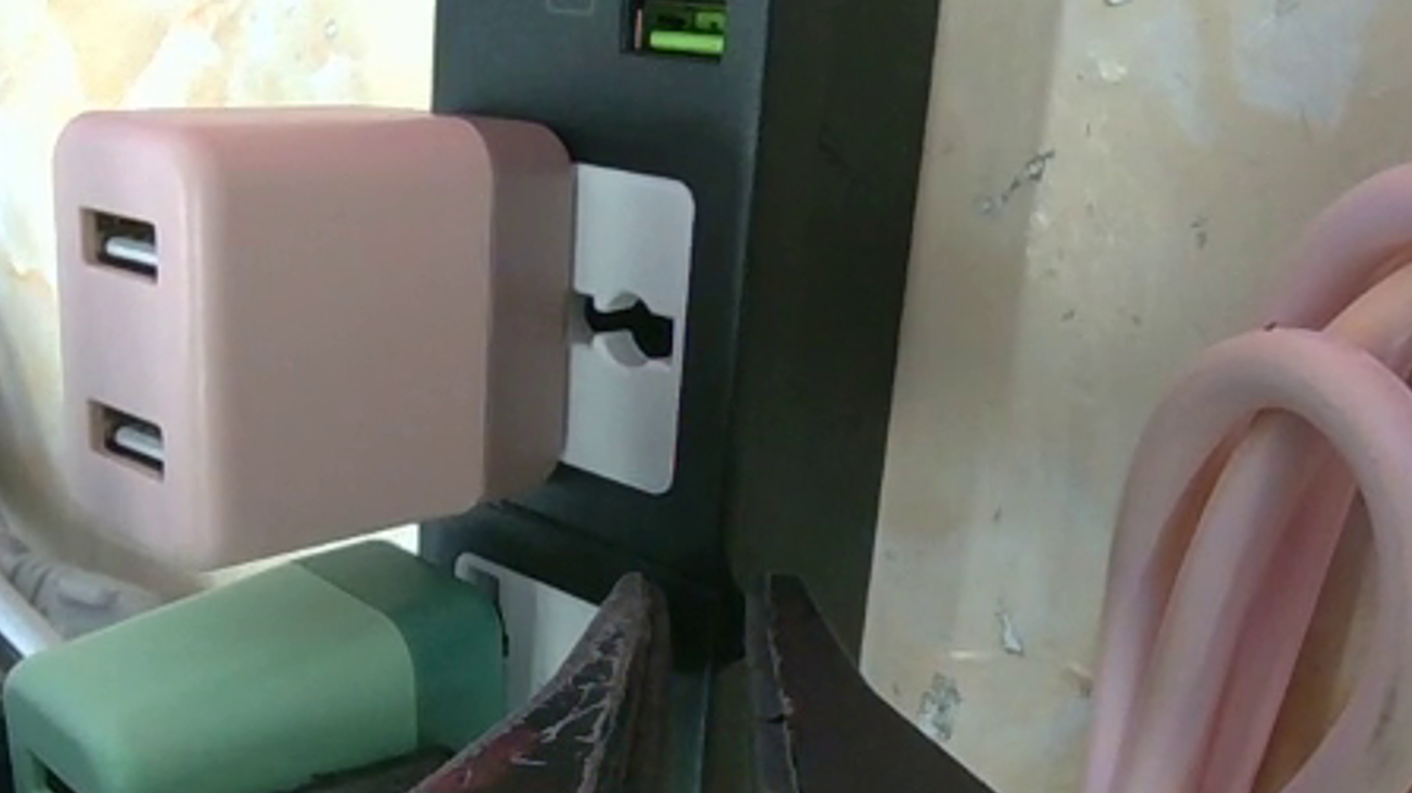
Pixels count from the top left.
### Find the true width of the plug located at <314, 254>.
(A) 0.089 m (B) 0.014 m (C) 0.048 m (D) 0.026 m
(C)

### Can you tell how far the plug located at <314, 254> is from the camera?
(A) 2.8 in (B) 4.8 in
(B)

